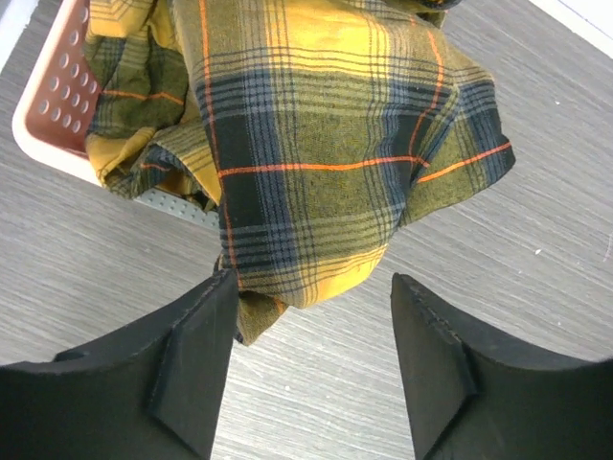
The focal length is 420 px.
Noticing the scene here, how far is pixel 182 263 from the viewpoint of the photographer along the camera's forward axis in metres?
0.33

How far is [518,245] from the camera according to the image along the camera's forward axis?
385 millimetres

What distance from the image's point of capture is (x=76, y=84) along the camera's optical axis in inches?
10.34

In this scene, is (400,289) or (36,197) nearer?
(400,289)

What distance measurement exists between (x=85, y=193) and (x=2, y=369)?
0.991 feet

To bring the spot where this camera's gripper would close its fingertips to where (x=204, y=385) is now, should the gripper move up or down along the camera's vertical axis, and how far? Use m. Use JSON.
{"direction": "down", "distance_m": 0.023}

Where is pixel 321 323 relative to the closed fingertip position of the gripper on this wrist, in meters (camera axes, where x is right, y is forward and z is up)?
(0.010, 0.201, -0.060)

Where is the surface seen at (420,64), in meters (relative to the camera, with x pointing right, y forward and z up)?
(0.049, 0.177, 0.071)

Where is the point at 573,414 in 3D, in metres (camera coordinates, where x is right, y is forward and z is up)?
(0.032, 0.048, -0.022)

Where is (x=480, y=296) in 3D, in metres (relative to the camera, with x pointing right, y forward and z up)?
(0.162, 0.378, -0.062)

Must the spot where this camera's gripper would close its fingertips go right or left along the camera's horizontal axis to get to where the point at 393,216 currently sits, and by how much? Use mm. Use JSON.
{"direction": "right", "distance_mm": 36}

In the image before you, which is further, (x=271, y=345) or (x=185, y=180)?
(x=271, y=345)

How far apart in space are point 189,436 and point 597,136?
0.46 metres

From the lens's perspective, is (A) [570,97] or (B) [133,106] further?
(A) [570,97]

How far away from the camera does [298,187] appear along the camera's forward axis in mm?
165

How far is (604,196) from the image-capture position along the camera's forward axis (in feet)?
1.32

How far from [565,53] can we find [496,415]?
0.44 m

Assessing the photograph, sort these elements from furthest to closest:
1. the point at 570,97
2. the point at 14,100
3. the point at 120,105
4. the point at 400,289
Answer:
the point at 570,97
the point at 14,100
the point at 120,105
the point at 400,289

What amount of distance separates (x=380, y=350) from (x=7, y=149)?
13.00 inches

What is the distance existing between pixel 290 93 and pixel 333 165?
1.28 inches

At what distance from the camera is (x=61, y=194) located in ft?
1.02

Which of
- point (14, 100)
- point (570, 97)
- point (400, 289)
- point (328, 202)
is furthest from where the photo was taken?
point (570, 97)

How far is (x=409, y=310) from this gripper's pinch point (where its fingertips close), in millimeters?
40

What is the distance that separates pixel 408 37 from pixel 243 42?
0.07 metres

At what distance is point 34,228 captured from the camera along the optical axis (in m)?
0.31

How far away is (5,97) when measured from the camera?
30.3 centimetres

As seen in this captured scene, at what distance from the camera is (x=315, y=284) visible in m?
0.17
